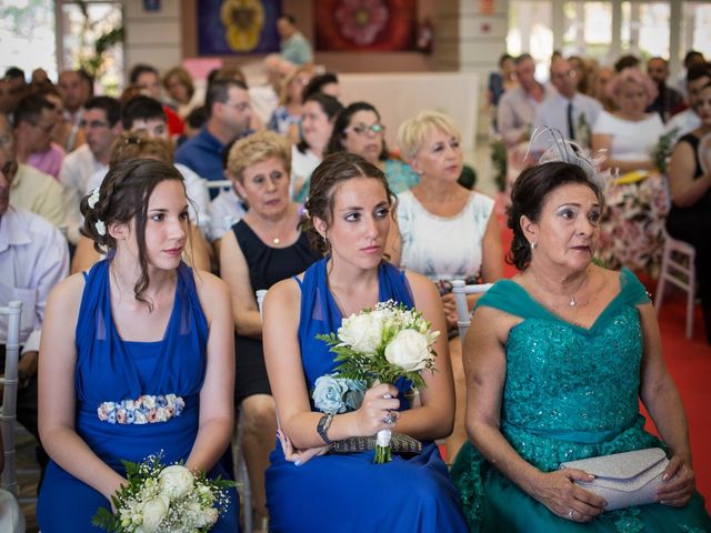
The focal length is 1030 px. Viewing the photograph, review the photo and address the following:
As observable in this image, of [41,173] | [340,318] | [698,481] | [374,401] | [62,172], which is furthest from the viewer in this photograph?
[62,172]

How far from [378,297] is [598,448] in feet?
2.60

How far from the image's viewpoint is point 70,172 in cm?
662

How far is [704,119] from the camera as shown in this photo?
21.0 feet

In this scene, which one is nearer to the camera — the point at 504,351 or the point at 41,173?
the point at 504,351

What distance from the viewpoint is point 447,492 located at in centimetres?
278

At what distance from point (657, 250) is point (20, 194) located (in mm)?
4531

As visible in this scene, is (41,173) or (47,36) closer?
(41,173)

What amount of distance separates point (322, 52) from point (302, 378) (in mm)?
20173

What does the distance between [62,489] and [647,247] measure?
5558 mm

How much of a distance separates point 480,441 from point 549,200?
0.75 metres

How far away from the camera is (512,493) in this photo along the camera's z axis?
9.73 feet

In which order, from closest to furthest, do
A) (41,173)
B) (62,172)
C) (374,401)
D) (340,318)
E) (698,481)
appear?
(374,401) → (340,318) → (698,481) → (41,173) → (62,172)

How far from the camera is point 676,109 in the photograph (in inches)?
409

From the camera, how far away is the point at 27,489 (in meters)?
4.48

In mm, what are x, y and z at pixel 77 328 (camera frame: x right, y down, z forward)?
(-828, 183, 3066)

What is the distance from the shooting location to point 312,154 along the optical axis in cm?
653

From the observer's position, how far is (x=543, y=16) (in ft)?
70.0

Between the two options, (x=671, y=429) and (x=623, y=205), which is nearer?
(x=671, y=429)

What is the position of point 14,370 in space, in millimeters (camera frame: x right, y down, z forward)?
(-1105, 337, 3344)

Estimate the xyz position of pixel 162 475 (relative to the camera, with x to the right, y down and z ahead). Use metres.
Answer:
(-0.49, 0.53, 2.61)

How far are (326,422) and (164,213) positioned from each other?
2.56 feet

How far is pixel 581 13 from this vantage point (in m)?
21.2
